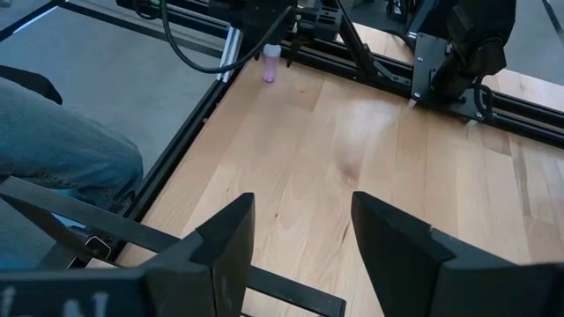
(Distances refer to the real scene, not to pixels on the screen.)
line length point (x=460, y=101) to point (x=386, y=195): 0.237 m
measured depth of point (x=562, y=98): 0.561 m
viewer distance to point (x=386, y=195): 0.396 m
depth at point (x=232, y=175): 0.386 m
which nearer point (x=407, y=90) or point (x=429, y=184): Point (x=429, y=184)
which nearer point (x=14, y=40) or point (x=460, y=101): Point (x=460, y=101)
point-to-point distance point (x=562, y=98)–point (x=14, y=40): 2.071 m
